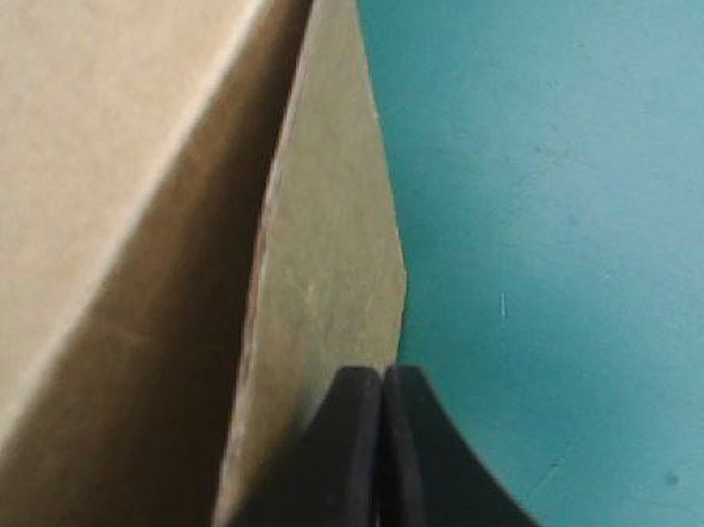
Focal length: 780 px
> Quick check: how far is the spot at column 500, row 468 from the spot at column 474, row 301? In centimeters, please. Digits only.
5.6
> For this image, determine the depth of the spot at column 674, row 197. In centimeters, please. Digits only.
25.6
> Straight-line distance, the spot at column 503, row 85 to the spot at column 586, row 472? In centimeters, please. Digits only.
13.5
